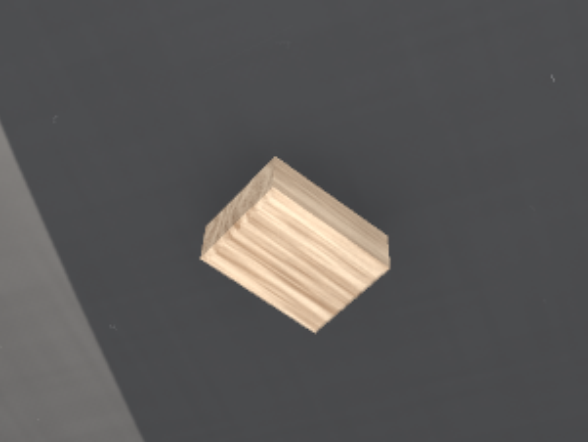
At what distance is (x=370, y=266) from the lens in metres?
0.258

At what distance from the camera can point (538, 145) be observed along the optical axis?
0.836 feet

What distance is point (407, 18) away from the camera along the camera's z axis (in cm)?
23.5

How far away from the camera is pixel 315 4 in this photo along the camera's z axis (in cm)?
23.4

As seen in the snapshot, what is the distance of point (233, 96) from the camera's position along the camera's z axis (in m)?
0.249

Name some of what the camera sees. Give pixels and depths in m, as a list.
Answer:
- block (295, 247): 0.255 m
